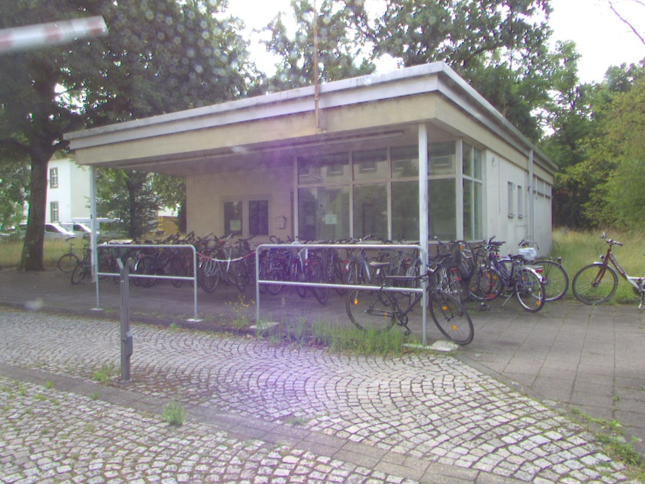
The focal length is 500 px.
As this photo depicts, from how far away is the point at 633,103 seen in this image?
76.9 ft

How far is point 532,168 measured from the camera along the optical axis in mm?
16460

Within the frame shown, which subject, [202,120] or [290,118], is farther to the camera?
[202,120]

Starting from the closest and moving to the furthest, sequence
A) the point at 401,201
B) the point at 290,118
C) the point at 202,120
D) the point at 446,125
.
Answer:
the point at 446,125 → the point at 290,118 → the point at 202,120 → the point at 401,201

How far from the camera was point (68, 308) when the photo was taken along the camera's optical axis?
9.14 meters

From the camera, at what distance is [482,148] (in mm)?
11530

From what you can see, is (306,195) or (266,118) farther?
(306,195)

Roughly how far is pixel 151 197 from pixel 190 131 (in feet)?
113

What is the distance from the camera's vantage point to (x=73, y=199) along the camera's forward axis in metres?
53.9

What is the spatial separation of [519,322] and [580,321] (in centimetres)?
87

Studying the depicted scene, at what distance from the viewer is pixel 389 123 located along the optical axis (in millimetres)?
8532

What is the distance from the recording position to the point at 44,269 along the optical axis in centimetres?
1640

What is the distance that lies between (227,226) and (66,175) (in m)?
46.6

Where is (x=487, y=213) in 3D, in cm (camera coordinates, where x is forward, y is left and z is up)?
(1172, -372, 63)

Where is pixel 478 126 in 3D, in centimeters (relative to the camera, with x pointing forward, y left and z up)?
(1062, -321, 231)

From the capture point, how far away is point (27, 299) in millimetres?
10331

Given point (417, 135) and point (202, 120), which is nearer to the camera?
point (417, 135)

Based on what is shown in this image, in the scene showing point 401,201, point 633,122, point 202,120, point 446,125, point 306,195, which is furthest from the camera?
point 633,122

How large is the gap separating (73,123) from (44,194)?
2.65 m

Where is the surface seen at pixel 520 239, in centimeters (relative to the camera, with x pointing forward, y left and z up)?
(1563, -595, 9)

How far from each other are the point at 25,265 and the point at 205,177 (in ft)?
22.2

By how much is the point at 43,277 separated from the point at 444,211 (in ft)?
39.1

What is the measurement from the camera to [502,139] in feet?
42.4
